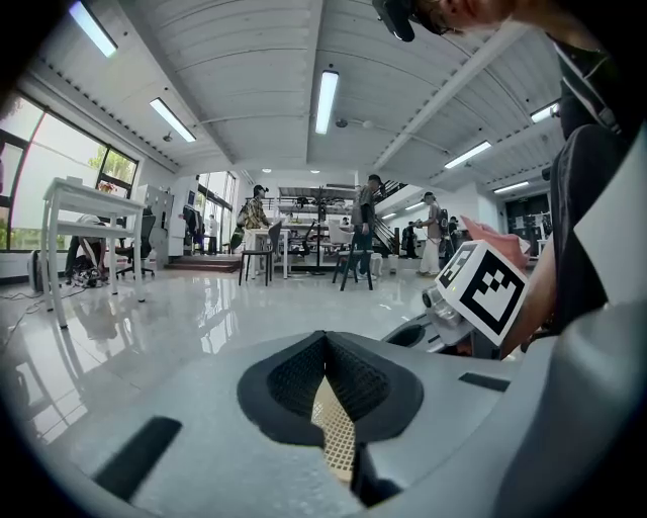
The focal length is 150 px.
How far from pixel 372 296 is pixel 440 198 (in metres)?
5.40

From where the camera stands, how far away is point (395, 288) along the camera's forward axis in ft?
5.69

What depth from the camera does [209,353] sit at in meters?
0.48

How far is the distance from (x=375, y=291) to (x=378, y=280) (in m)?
0.76

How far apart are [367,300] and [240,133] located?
12.630ft

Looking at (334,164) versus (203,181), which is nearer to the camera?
(334,164)

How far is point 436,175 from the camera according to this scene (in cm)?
377.9

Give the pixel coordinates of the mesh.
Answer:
[333,430]

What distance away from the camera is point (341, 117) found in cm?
223.0

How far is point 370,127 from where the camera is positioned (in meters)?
2.15

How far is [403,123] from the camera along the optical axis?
2.17m

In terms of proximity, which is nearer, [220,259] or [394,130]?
[394,130]

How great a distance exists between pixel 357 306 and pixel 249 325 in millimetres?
798

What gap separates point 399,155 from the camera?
3.19m

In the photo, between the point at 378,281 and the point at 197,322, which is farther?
the point at 378,281

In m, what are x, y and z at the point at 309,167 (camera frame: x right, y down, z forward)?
(-0.333, -2.339, 3.691)

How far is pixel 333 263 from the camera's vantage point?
11.217ft

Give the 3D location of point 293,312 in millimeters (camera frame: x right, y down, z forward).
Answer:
(-203, 395, 1029)
